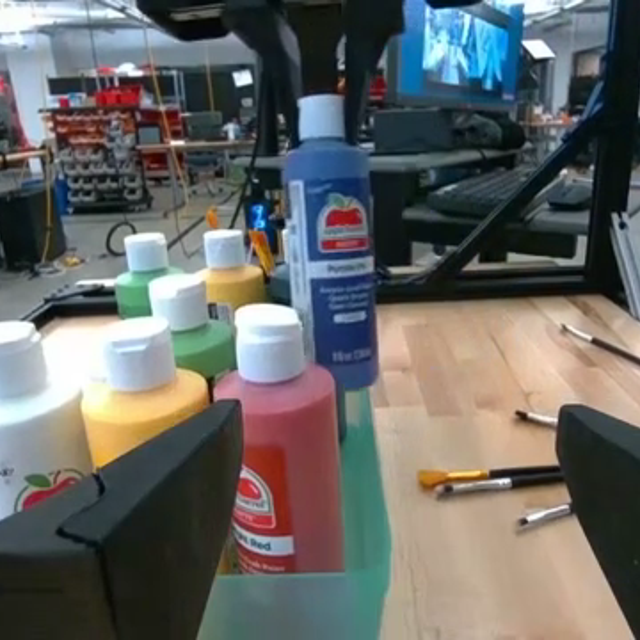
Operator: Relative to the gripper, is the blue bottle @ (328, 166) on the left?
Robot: yep
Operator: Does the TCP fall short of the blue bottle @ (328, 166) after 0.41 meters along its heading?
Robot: nope
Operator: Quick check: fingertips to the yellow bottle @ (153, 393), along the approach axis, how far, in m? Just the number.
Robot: 0.118
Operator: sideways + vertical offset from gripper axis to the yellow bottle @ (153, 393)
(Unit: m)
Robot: left 0.092 and down 0.053
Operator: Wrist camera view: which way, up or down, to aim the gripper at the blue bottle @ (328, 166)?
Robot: up
